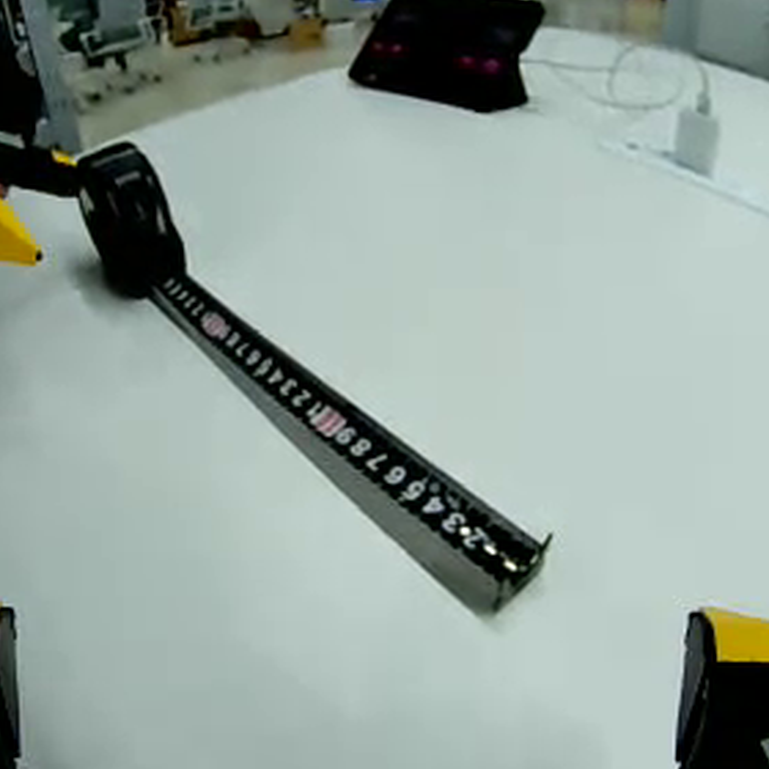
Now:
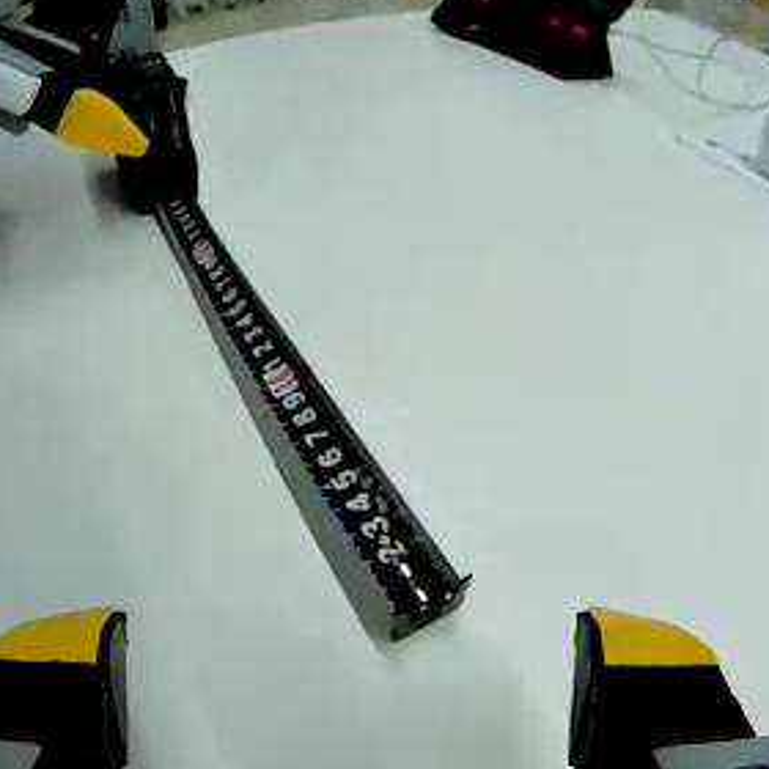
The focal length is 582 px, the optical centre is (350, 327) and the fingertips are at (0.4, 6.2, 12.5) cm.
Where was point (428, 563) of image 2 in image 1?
[508, 538]
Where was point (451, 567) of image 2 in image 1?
[528, 535]
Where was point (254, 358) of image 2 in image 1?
[295, 407]
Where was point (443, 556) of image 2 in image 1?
[519, 529]
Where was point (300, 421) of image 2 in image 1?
[358, 451]
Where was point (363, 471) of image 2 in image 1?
[429, 478]
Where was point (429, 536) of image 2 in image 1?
[503, 517]
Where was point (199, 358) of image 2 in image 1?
[238, 417]
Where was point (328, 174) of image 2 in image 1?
[302, 236]
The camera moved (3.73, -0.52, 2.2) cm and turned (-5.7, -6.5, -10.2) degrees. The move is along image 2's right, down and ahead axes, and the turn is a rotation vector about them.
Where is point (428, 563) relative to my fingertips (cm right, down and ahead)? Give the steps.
Same point in image 1: (508, 538)
Lens distortion: large, but it has little effect on this depth
With the camera's turn undone = (508, 538) rotated by (5.7, 6.5, 10.2) degrees = (539, 511)
Shift in x = 539 − 428 = 111 px
Pixels from centre = 539 − 350 = 189 px
Depth = (focal length × move right − pixels from centre × move ahead) / shift = (582 × 3.73 − 189 × 2.2) / 111 = (2170.86 − 415.8) / 111 = 1755.06 / 111 = 15.8 cm
Right of the camera ≈ 2.2 cm
Down from the camera ≈ 6.8 cm
From the fingertips = (right, down, depth) − fingertips = (2.2, 6.8, 15.8) − (0.4, 6.2, 12.5) = (1.8, 0.6, 3.3) cm
Between the fingers? no
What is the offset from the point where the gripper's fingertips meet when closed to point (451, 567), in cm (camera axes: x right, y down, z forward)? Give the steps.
Same point in image 1: (528, 535)
Lens distortion: large, but it has little effect on this depth
With the camera's turn undone = (528, 535) rotated by (5.7, 6.5, 10.2) degrees = (560, 512)
Shift in x = 560 − 451 = 109 px
Pixels from centre = 560 − 350 = 210 px
Depth = (focal length × move right − pixels from centre × move ahead) / shift = (582 × 3.73 − 210 × 2.2) / 109 = (2170.86 − 462) / 109 = 1708.86 / 109 = 15.7 cm
Right of the camera ≈ 2.9 cm
Down from the camera ≈ 6.9 cm
From the fingertips = (right, down, depth) − fingertips = (2.9, 6.9, 15.7) − (0.4, 6.2, 12.5) = (2.5, 0.7, 3.2) cm
Between the fingers? no
